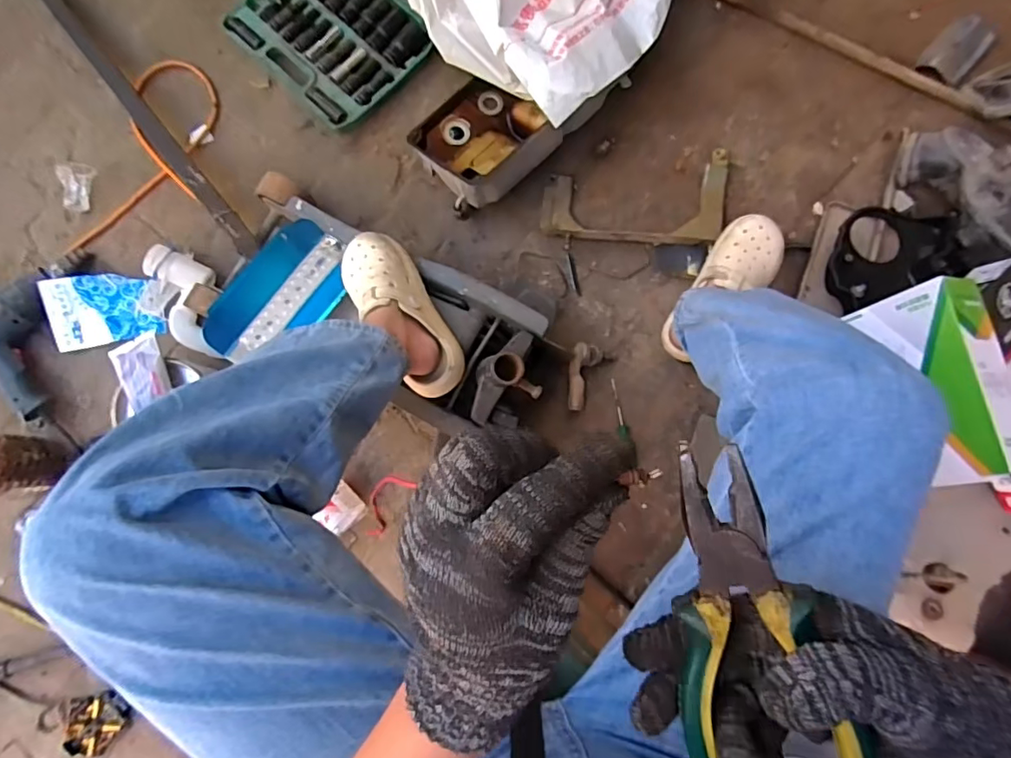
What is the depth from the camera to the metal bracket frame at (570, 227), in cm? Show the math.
Opposite edges: (542, 199), (725, 196)
Real size parallel to the image plane: about 31.8 cm
Size in pixels = sqrt((725 - 542)^2 + (199 - 196)^2) = 183 px
Focal length: about 540 px
Distance = focal length * real size / size in pixels = 540 * 31.8 / 183 = 93.8 cm
